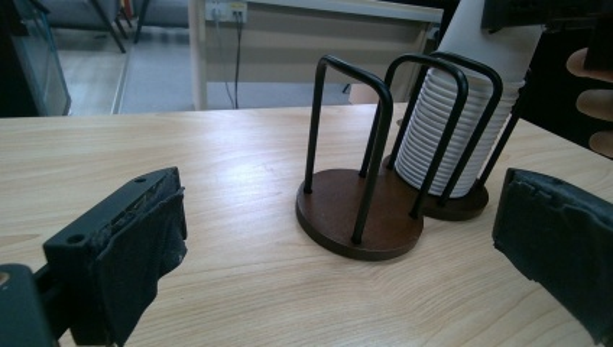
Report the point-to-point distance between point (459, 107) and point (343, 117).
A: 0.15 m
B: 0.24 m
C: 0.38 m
B: 0.24 m
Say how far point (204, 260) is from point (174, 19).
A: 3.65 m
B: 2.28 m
A: 3.65 m
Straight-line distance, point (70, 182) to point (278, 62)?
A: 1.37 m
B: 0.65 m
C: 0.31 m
A: 1.37 m
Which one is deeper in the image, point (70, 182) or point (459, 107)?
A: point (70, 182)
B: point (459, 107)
A: point (70, 182)
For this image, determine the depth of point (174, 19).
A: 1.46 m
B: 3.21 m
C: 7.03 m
B: 3.21 m
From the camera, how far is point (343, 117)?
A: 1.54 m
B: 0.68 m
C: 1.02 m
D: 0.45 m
D: 0.45 m
